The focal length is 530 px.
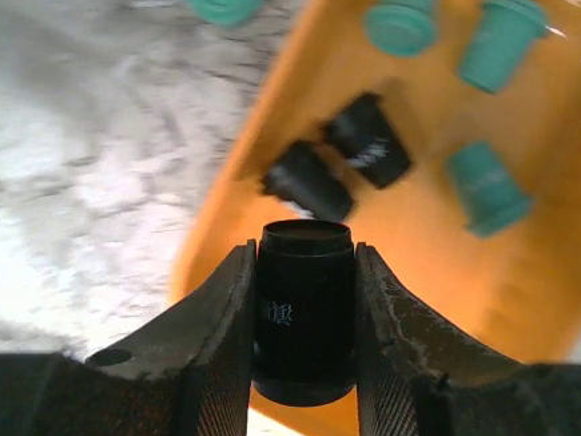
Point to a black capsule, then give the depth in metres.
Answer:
(303, 309), 0.126 metres

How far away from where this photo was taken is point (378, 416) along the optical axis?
8.2 cm

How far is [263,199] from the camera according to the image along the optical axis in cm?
27.1

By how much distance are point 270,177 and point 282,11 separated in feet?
0.304

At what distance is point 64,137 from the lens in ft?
0.913

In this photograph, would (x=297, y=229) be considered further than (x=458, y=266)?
No

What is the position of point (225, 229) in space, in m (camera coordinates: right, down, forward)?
(-0.030, 0.005, 0.247)

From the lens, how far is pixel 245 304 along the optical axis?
10.3 centimetres

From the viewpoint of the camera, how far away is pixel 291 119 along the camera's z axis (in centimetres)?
26.4

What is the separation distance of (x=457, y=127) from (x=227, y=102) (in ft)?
0.398

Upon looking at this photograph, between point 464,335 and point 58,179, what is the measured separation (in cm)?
25.0

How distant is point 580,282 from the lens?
22.2 cm

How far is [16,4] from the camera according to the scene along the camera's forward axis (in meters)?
0.272

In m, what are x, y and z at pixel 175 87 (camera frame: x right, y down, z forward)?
(-0.060, -0.068, 0.275)

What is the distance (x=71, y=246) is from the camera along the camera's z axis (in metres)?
0.284

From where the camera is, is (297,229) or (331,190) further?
(331,190)

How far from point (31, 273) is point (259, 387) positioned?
20.3 centimetres

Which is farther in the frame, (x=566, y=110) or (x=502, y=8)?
(x=566, y=110)
